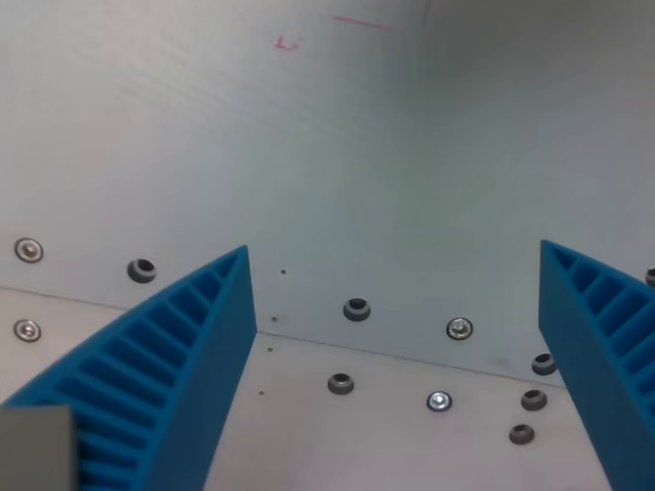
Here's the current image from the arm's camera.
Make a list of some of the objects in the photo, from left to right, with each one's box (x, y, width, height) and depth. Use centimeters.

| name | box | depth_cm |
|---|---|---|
| metal screw | [13, 319, 29, 24] | 48.8 |
| metal screw | [14, 237, 29, 27] | 46.4 |
| metal screw | [427, 391, 25, 21] | 51.1 |
| metal screw | [446, 318, 28, 23] | 48.8 |

